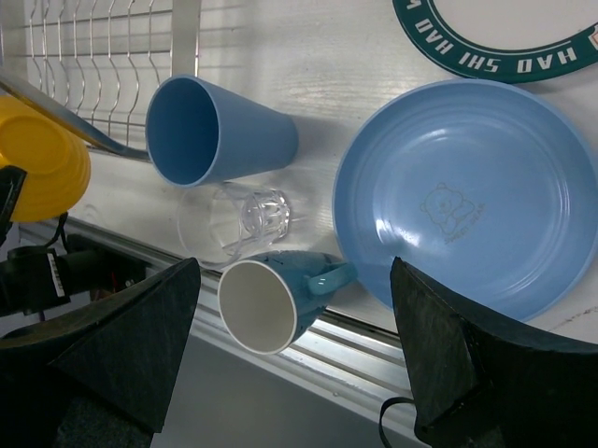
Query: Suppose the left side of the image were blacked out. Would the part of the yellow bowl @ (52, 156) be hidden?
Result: yes
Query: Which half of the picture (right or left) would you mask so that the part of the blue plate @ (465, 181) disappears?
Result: right
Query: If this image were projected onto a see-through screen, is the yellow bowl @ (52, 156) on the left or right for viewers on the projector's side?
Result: left
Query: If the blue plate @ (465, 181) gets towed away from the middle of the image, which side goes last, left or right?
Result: left
